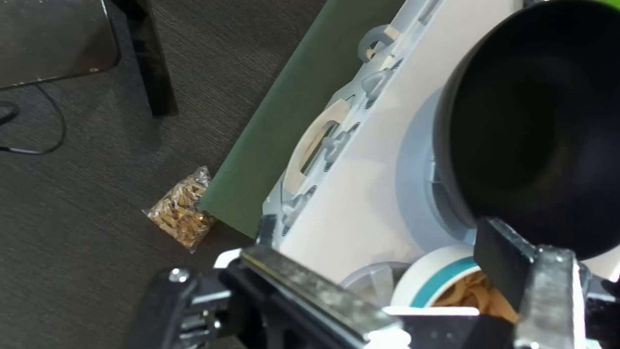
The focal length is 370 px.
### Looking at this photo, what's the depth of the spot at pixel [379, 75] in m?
about 0.350 meters

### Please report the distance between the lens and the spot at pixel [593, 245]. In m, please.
about 0.250 meters

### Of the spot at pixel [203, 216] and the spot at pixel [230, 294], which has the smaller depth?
the spot at pixel [230, 294]

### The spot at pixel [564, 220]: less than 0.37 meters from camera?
yes

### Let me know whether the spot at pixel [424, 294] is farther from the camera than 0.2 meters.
yes

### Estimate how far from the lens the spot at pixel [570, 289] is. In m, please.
about 0.097 meters

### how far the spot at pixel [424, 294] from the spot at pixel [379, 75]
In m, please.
about 0.201 meters

